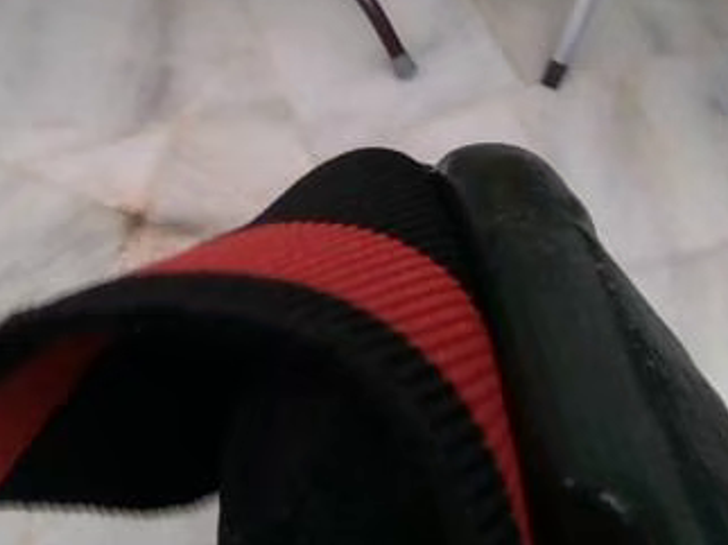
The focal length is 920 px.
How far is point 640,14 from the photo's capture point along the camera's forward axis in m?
1.05

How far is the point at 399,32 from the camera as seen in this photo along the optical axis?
1022mm

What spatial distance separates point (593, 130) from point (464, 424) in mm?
945

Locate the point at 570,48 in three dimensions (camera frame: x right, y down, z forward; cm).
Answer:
(22.1, -24.0, 97.5)

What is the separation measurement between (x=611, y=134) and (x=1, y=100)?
65.8 cm

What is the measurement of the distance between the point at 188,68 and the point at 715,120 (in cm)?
57.1

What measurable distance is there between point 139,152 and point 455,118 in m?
0.34

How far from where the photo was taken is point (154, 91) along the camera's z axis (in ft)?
3.16

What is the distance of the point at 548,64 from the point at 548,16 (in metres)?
0.09

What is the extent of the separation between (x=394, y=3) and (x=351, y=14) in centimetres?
5.5

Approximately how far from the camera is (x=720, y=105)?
99.7 cm

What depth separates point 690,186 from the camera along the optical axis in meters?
0.95

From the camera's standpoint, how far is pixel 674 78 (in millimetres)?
1011

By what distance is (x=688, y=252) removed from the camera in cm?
91.7

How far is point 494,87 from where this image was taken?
99.3 centimetres

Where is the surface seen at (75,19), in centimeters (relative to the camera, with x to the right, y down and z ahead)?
(-33.2, -29.2, 100.5)

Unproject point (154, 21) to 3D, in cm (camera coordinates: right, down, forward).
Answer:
(-24.0, -28.9, 100.9)

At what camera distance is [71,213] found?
0.89m
